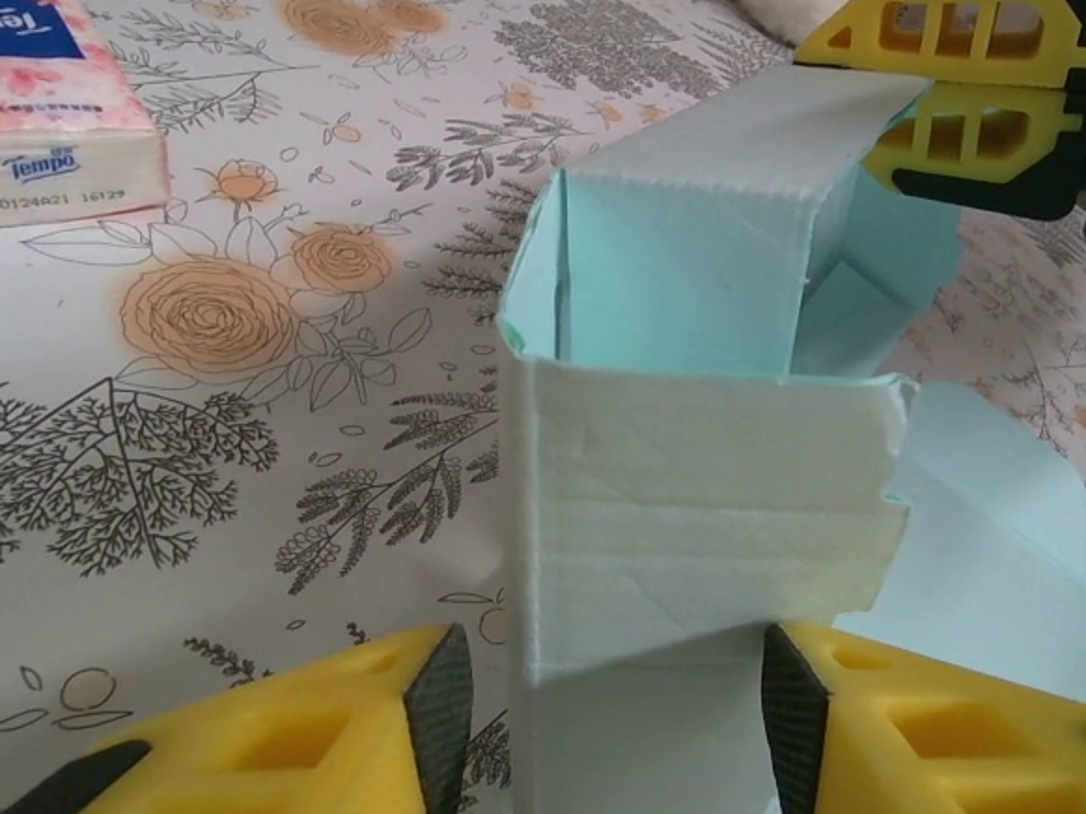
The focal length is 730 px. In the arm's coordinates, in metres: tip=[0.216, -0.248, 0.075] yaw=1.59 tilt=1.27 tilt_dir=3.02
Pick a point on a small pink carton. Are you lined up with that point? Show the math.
Small pink carton: pixel (81, 142)
Going straight down, the gripper lands at: (617, 657)
Offset right in the image: about -0.118 m
Offset up in the image: about 0.116 m
Image right, in the arm's axes = (cos(yaw), sin(yaw)) = (cos(1.59), sin(1.59)) = (-0.019, 1.000)
Image up, in the arm's axes = (-sin(yaw), cos(yaw)) = (-1.000, -0.019)
Move = offset right * image right + offset up * image up = -0.118 * (-0.019, 1.000) + 0.116 * (-1.000, -0.019) = (-0.114, -0.120) m
Target = tip + move = (0.216, -0.248) + (-0.114, -0.120) = (0.102, -0.368) m
Length of the move = sqrt((-0.114)^2 + (-0.120)^2) = 0.166 m
Lined up (within 0.02 m)? 0.166 >= 0.02, so no
